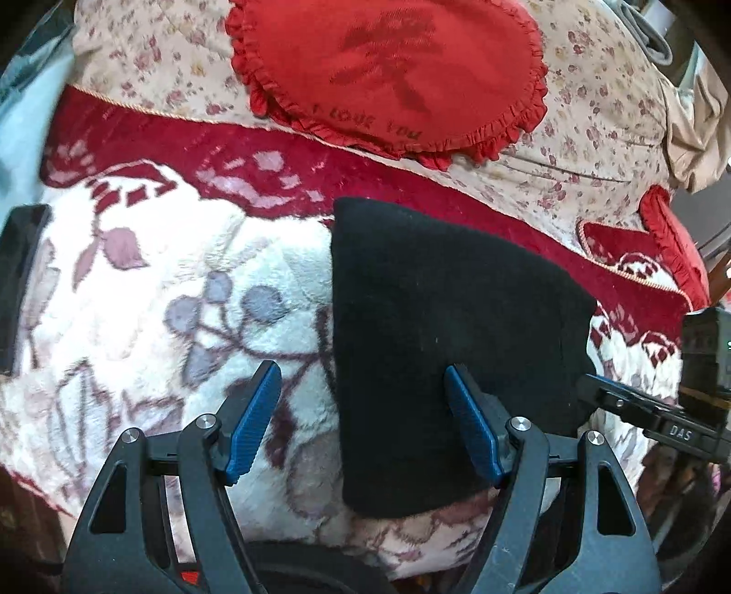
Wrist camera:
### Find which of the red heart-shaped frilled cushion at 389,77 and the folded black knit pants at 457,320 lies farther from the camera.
The red heart-shaped frilled cushion is farther.

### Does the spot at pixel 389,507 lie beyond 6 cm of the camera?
Yes.

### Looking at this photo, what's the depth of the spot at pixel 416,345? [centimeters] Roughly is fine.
Around 13 cm.

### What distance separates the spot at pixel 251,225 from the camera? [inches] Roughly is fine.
Somewhere near 7 in.

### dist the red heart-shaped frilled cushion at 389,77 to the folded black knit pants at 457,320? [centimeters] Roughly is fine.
approx 27 cm

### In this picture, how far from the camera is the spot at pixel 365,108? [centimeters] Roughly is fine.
It's about 26 cm away.

